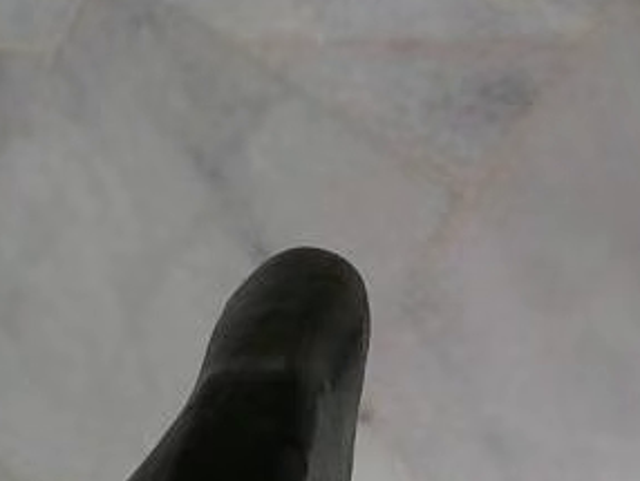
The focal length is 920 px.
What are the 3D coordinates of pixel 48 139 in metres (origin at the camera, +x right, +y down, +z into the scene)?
(-0.202, -0.075, 0.729)

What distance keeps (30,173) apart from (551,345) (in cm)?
41.6

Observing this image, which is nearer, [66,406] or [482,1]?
[482,1]

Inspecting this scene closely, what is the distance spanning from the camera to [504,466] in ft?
2.085

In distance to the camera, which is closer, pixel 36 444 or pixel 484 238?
pixel 484 238

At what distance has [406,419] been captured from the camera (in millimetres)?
655

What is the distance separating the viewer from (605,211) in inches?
23.78

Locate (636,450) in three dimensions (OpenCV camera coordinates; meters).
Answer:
(0.221, 0.148, 0.606)

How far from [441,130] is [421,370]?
0.171m

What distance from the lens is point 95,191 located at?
0.721 meters

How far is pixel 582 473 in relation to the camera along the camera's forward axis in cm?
61.9

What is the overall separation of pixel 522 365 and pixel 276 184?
220mm

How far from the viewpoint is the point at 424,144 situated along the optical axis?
0.639m

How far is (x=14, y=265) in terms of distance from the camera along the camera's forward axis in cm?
74.9

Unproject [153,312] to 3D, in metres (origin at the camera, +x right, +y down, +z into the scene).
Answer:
(-0.124, 0.055, 0.713)

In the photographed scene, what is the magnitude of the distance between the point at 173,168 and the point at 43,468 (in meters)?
0.266

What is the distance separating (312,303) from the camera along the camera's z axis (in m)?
0.095

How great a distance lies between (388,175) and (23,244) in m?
0.295

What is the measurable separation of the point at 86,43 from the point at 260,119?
0.146 meters

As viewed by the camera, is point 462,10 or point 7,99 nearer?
point 462,10

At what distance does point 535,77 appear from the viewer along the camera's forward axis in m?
0.612
